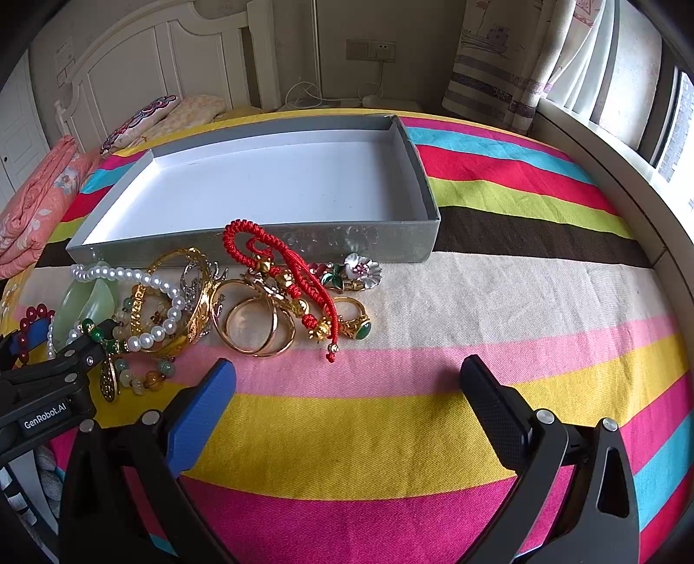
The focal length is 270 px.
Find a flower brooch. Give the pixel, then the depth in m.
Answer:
[362,267], 0.133 m

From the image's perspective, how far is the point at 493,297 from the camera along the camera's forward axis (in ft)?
0.451

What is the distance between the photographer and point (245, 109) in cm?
79.6

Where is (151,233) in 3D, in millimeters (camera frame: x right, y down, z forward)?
(-163, -44, 173)

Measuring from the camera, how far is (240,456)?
9.1 cm

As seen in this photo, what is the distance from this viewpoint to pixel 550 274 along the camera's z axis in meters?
0.147

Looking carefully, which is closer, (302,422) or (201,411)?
(201,411)

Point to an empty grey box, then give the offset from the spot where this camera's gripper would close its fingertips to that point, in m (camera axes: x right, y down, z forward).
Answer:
(427, 216), offset (0.042, -0.075, 0.011)

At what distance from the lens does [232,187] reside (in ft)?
0.659

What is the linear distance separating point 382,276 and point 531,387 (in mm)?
102

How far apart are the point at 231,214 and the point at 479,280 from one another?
0.174m

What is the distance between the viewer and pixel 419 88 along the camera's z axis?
0.782 metres

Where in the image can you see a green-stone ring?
(357,326)

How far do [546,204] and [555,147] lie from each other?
311 millimetres

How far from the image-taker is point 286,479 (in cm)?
8.6

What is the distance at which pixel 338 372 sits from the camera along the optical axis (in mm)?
115

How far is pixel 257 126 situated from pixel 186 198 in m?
0.112

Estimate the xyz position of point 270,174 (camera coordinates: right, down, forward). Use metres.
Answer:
(-0.069, -0.097, 0.210)

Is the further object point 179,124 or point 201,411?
point 179,124

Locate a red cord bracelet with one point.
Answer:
(277,256)
